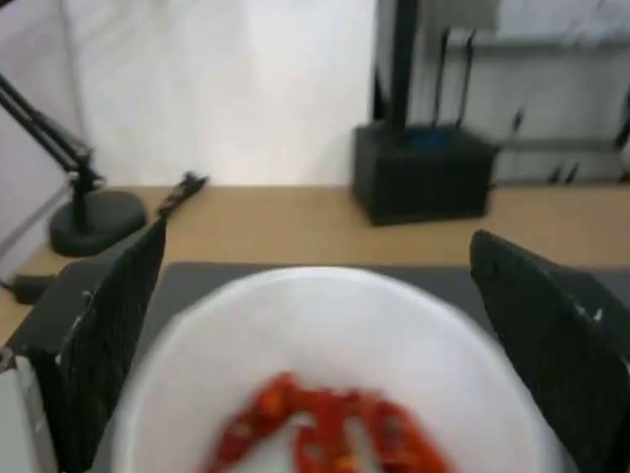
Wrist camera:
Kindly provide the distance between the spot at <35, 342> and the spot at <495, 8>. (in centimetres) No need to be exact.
~183 cm
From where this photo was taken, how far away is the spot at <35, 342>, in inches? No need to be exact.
~3 in
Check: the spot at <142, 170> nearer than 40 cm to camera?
no
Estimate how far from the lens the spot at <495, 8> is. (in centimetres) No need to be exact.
~160 cm
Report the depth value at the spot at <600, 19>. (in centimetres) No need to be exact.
~270 cm
